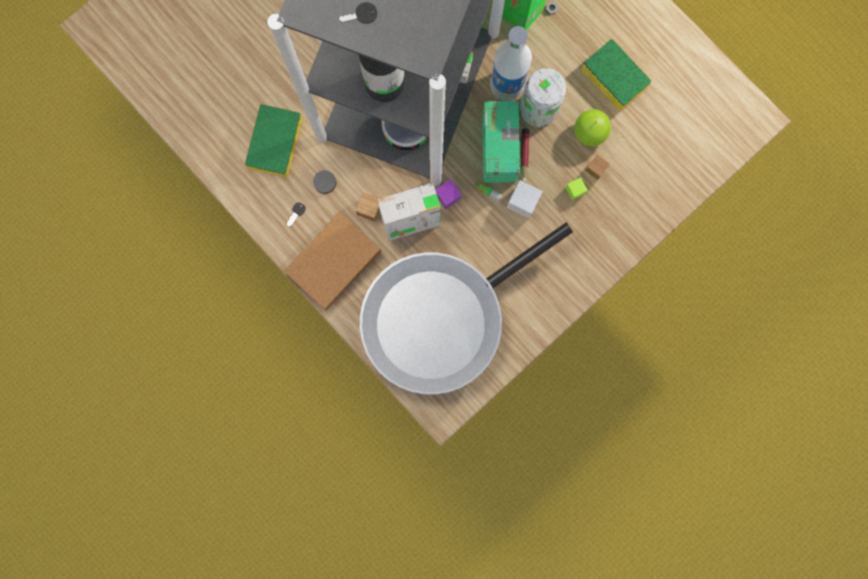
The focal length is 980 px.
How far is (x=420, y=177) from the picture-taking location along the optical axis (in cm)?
174.0

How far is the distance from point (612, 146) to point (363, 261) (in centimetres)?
49.0

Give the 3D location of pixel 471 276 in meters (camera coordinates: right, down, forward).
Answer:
(0.064, -0.023, 1.688)

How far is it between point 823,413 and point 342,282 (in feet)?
4.522

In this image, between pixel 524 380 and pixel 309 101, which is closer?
pixel 309 101

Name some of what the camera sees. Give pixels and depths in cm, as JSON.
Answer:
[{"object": "key", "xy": [297, 212], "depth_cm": 172.8}, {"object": "box", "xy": [501, 142], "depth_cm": 167.1}]

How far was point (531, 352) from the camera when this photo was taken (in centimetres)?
170.1

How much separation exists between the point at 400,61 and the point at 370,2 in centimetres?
8.5

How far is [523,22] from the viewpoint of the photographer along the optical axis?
173.0 centimetres

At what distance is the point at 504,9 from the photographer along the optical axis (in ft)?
5.703

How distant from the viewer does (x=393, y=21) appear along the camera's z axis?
1232mm

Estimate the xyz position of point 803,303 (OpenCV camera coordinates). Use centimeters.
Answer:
(92.4, 3.5, 245.9)

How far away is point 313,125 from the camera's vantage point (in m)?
1.639

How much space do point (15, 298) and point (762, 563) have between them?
1.948 meters

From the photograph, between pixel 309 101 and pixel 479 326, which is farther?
pixel 479 326

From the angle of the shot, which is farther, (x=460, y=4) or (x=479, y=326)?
(x=479, y=326)

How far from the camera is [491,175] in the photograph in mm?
1690

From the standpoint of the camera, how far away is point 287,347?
8.011 ft
